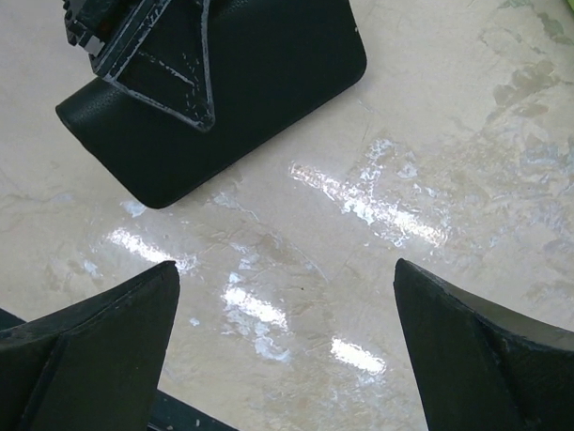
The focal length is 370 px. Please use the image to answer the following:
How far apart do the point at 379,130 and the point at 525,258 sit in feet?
0.56

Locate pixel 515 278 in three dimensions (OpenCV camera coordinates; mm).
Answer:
(200, 55, 318)

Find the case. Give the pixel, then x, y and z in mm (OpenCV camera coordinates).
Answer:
[263,78], at (-18, -103, 281)

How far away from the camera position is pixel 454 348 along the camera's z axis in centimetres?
9.4

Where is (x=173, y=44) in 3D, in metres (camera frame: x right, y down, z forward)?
(-0.065, -0.098, 0.212)

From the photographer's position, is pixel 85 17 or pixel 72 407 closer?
pixel 72 407

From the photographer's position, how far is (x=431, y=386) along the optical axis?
10.9cm

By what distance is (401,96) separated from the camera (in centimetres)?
32.7

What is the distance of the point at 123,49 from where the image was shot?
0.19 metres

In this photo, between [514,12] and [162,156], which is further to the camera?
[514,12]

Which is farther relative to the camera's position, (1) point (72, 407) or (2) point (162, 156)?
(2) point (162, 156)

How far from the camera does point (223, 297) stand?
1.087ft

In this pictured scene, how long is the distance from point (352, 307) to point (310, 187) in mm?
113

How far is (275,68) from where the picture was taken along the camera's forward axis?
28.0cm

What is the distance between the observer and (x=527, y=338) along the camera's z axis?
0.07m

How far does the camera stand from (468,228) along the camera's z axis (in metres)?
0.32

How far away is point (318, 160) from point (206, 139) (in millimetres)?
100

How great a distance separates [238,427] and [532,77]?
407 mm
